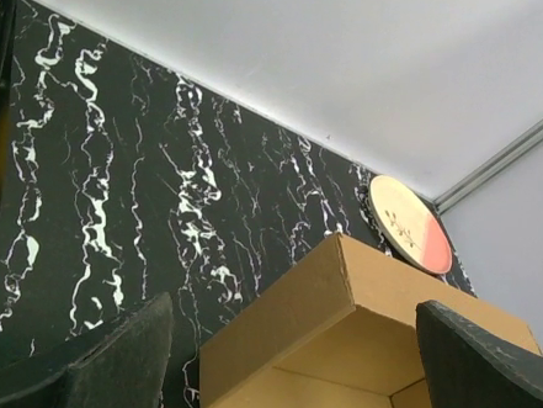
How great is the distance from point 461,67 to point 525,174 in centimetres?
29.2

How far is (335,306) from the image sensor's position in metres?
0.296

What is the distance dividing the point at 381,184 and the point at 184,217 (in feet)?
1.496

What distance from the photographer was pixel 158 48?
670 mm

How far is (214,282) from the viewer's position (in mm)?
481

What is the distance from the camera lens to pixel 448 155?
961 mm

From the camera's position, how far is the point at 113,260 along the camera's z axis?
1.391 ft

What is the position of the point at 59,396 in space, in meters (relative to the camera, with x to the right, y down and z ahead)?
(-0.037, 0.033, 0.083)

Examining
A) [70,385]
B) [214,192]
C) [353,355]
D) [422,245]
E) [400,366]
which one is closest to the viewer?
[70,385]

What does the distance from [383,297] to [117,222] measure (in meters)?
0.261

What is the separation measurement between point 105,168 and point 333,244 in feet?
0.878

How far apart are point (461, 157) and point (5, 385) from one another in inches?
39.43

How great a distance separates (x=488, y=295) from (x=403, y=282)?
678 millimetres

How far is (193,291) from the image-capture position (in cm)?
45.7

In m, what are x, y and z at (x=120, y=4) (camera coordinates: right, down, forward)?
(-0.186, -0.245, 0.625)

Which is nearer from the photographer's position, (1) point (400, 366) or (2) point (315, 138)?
(1) point (400, 366)

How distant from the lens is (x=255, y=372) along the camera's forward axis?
33.7cm

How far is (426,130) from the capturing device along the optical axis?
2.929ft

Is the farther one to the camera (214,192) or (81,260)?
(214,192)

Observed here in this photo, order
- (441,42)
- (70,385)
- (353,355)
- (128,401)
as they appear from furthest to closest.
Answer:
(441,42)
(353,355)
(128,401)
(70,385)

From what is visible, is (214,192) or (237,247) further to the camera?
(214,192)

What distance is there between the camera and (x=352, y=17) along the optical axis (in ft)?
2.261

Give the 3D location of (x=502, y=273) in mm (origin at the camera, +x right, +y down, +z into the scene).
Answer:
(455, 135, 906)
